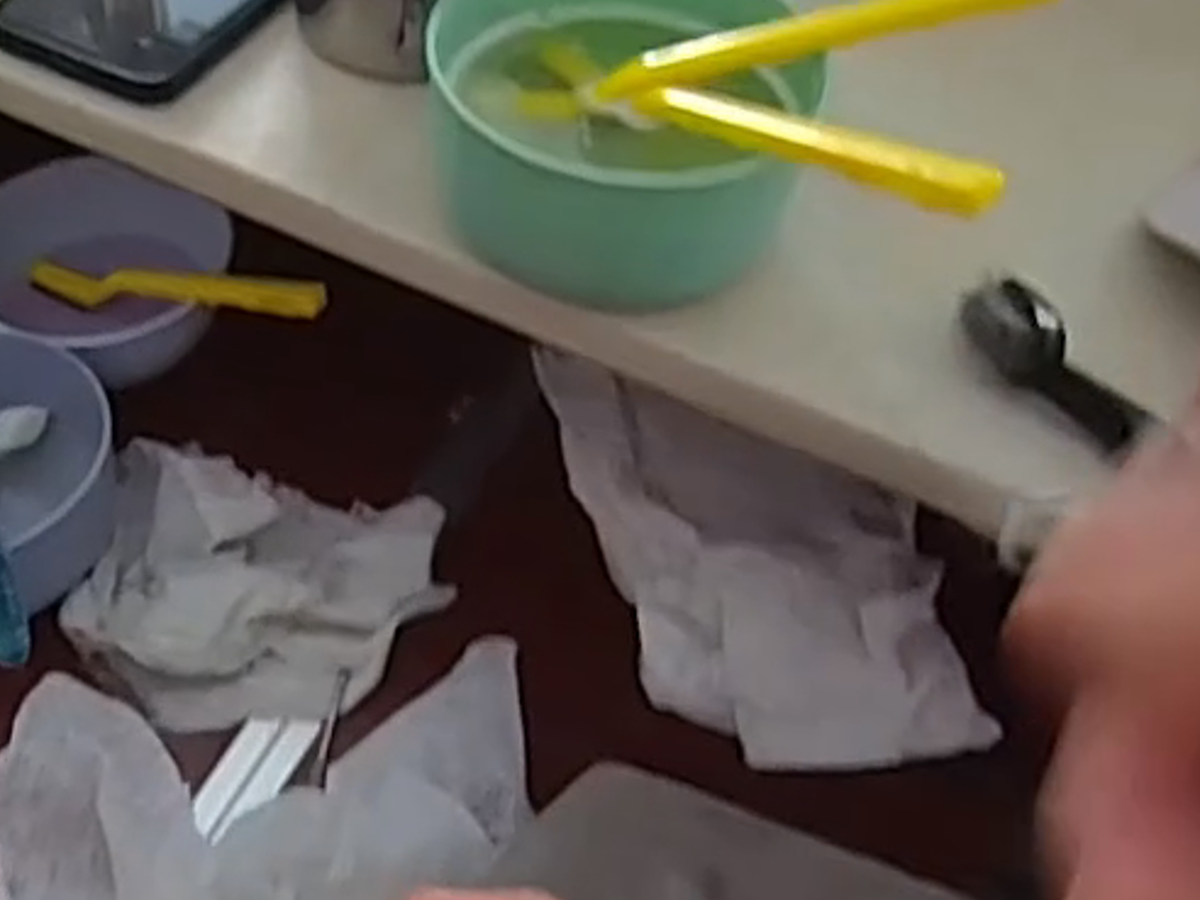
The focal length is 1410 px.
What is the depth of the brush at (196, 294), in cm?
55.7
